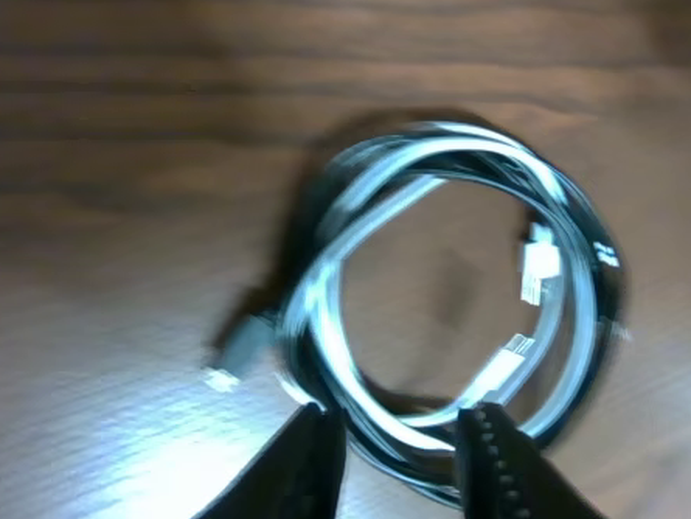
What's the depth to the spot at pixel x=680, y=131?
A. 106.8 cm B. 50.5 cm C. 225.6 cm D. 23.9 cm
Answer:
D
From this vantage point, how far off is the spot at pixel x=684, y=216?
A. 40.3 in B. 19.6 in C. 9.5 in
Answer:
C
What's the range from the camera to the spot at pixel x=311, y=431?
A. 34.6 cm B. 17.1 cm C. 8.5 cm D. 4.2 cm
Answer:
C
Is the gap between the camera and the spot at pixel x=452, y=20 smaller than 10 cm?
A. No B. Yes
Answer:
A
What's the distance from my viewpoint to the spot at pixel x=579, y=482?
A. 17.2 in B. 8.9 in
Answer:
B
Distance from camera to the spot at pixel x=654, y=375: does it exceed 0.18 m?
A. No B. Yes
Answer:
B
